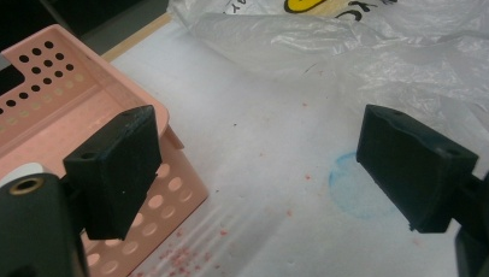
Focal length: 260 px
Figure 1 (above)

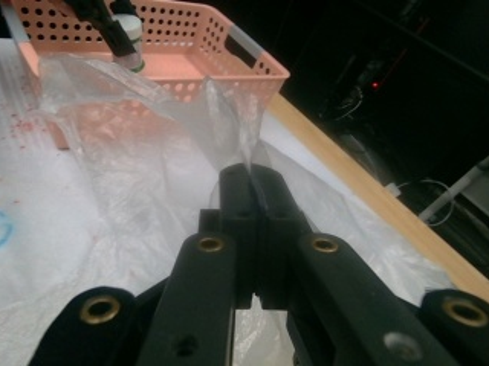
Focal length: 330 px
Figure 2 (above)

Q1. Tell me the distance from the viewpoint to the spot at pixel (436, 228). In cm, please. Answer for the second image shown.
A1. 166.8

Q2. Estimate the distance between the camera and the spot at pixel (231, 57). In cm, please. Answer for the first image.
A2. 31.1

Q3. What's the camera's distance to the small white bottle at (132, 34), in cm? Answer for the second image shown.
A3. 37.6

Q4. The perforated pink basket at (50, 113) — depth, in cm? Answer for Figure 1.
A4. 32.9

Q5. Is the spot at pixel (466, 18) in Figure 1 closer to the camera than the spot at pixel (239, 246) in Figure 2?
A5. no

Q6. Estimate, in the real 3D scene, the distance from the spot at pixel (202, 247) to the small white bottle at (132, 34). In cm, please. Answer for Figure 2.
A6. 37.7

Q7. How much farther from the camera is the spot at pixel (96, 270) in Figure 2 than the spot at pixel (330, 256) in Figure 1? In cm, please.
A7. 9.8

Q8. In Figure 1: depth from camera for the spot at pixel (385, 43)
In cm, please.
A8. 24.8

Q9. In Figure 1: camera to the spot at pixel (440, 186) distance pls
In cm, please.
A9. 6.6

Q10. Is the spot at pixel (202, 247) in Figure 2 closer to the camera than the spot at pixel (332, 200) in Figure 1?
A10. yes

